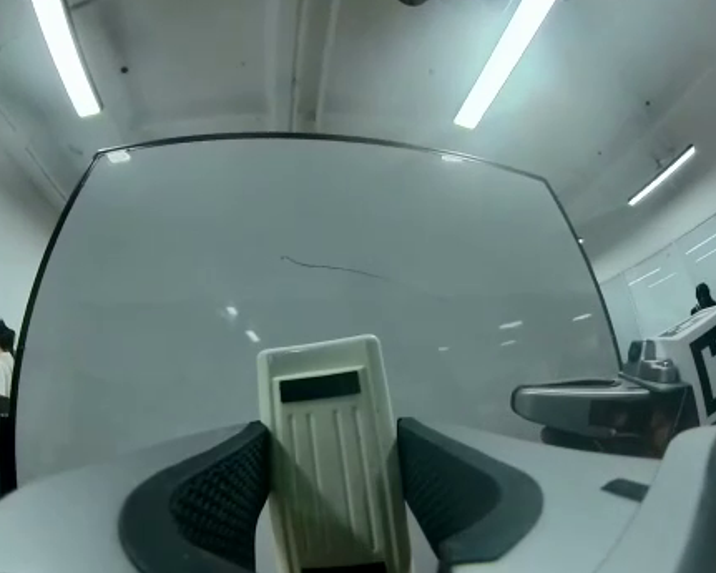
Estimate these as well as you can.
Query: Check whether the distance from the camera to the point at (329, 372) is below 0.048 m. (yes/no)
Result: No.
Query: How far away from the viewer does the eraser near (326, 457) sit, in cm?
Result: 7.8 cm.
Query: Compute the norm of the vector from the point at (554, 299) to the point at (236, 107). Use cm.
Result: 252.1 cm.
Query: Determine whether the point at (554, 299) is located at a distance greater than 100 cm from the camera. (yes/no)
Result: No.
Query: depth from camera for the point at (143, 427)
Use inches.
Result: 8.4 in.
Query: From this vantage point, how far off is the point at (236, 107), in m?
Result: 1.781 m.
